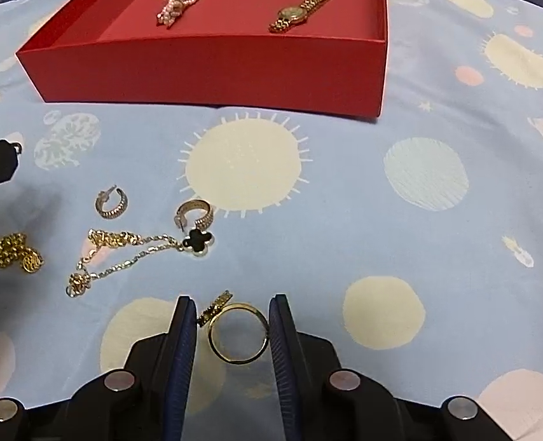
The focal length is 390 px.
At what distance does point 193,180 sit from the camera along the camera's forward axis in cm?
19.8

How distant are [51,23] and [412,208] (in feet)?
0.914

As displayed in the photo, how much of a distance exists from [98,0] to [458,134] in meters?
0.304

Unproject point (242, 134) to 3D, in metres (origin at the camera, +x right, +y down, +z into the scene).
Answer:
(-0.016, -0.047, 0.211)

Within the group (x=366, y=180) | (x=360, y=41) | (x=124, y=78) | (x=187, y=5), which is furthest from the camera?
(x=187, y=5)

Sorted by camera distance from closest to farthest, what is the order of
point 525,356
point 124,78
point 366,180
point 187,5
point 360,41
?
point 525,356
point 360,41
point 366,180
point 124,78
point 187,5

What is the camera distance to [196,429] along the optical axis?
0.133 metres

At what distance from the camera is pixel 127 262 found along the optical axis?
174mm

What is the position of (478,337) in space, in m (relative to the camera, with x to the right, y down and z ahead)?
(0.088, 0.049, 0.143)

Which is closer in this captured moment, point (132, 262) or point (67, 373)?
point (67, 373)

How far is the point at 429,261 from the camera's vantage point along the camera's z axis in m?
0.164

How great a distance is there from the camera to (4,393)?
0.138m

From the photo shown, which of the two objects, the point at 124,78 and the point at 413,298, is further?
the point at 124,78

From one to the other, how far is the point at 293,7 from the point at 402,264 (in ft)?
0.702

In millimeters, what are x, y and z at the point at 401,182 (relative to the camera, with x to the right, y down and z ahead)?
(65, -18, 188)

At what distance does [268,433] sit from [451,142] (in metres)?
0.172

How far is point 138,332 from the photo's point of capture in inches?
6.08

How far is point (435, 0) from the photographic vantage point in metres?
0.288

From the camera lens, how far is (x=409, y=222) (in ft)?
0.577

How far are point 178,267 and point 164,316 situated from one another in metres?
0.024

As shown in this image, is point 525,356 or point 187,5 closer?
point 525,356

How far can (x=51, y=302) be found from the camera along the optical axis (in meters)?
0.164

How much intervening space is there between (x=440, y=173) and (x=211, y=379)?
5.78 inches
